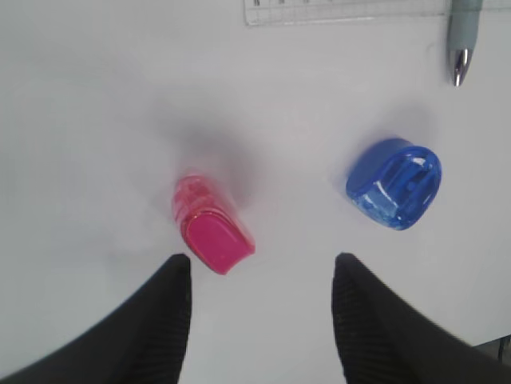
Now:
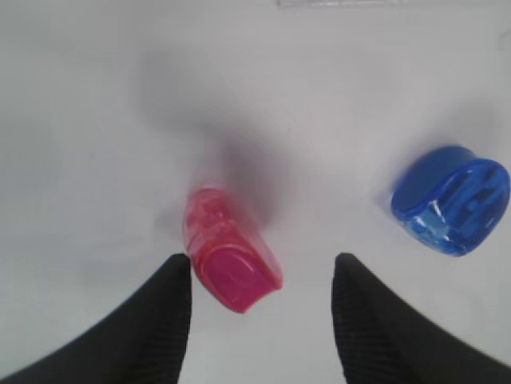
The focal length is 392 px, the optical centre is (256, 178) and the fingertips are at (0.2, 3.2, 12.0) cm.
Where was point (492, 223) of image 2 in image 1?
[428, 200]
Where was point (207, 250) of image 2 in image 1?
[190, 218]
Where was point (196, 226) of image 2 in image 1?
[182, 201]
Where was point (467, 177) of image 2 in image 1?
[404, 161]
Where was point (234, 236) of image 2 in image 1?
[213, 206]
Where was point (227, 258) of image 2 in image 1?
[209, 224]
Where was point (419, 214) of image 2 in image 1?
[366, 193]
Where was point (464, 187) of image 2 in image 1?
[402, 170]
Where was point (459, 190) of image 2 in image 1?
[399, 173]
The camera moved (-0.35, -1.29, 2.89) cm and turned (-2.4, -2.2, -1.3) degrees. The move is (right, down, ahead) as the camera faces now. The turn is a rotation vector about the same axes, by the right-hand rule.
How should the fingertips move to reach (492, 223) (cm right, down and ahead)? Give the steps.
In image 1: (428, 200)
Lens distortion: small
Corrected for the turn = (428, 200) rotated by (2.4, 2.2, 1.3) degrees = (446, 188)
Parallax in x = 446 - 492 = -46 px
Pixels from centre = 446 - 256 = 190 px
Depth = (focal length · move right - pixels from centre · move ahead) / parallax = (392 · (-0.35) - 190 · 2.89) / (-46) = (-137.2 - 549.1) / (-46) = -686.3 / (-46) = 14.9 cm
Right of the camera ≈ 8.8 cm
Down from the camera ≈ 1.7 cm
Offset = (right, down, depth) - fingertips = (8.8, 1.7, 14.9) - (0.2, 3.2, 12.0) = (8.6, -1.5, 2.9) cm
Would the fingertips close on that exact spot? no
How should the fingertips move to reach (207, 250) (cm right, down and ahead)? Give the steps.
In image 1: (190, 218)
Lens distortion: small
Corrected for the turn = (190, 218) rotated by (2.4, 2.2, 1.3) degrees = (205, 200)
Parallax in y = 200 - 250 = -50 px
Pixels from centre = 200 - 178 = 22 px
Depth = (focal length · move down - pixels from centre · move ahead) / parallax = (392 · (-1.29) - 22 · 2.89) / (-50) = (-505.68 - 63.58) / (-50) = -569.26 / (-50) = 11.4 cm
Right of the camera = (x - centre x) · depth / focal length = (207 - 256) · 11.4 / 392 = -1.4 cm
Down from the camera = (y - centre y) · depth / focal length = (250 - 178) · 11.4 / 392 = 2.1 cm
Offset = (right, down, depth) - fingertips = (-1.4, 2.1, 11.4) - (0.2, 3.2, 12.0) = (-1.6, -1.1, -0.6) cm
Would the fingertips close on that exact spot? maybe
